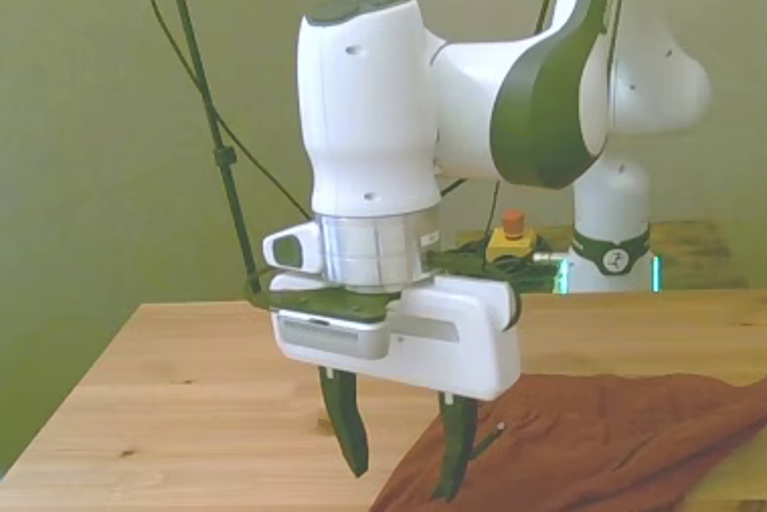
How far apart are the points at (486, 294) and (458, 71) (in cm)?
15.3
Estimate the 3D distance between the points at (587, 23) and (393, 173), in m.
0.172
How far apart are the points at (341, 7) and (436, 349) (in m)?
0.220
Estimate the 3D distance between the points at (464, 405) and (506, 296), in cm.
9.9
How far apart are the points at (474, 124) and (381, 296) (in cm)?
13.1
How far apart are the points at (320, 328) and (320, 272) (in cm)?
6.3
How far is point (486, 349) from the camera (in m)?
0.522
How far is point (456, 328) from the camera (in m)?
0.532
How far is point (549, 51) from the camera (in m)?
0.513
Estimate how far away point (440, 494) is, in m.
0.601
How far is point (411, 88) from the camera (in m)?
0.492
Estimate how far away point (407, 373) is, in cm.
56.4
